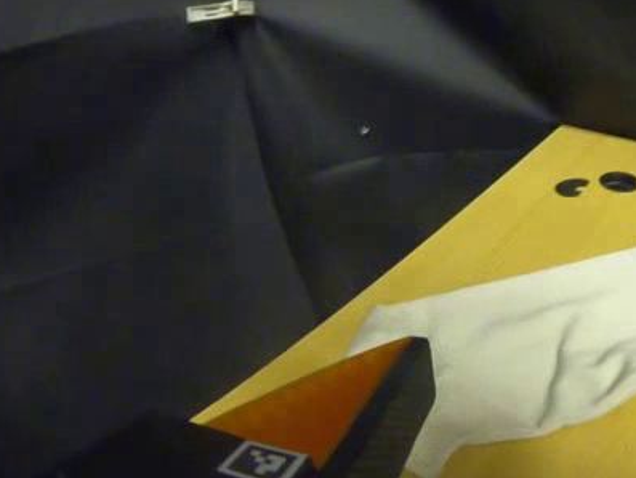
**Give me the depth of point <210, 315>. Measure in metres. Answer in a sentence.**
Point <210, 315> is at a depth of 0.805 metres.

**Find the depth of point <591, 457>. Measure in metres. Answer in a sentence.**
Point <591, 457> lies at roughly 0.286 metres from the camera.

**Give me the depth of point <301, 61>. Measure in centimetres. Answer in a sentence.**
Measured from the camera, point <301, 61> is 72.1 centimetres away.

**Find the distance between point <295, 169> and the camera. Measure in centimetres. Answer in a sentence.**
The distance between the lens and point <295, 169> is 77.8 centimetres.

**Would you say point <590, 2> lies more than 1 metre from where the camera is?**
No.

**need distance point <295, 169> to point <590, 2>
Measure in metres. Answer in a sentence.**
The segment joining point <295, 169> and point <590, 2> has a length of 0.499 metres.

